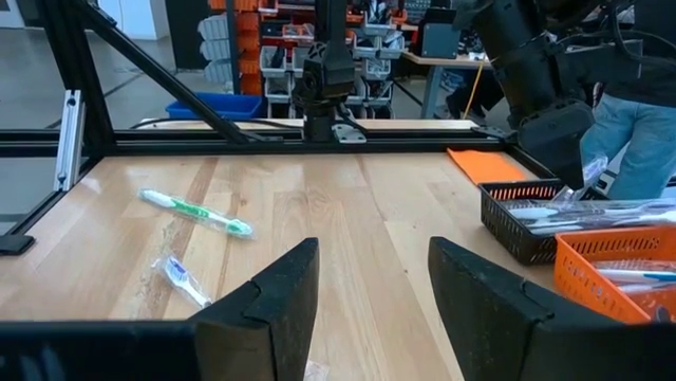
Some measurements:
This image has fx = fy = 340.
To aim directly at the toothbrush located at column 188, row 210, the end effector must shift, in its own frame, down.
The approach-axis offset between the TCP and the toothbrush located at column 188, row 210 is 11.6 in.
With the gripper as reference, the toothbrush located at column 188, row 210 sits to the left.
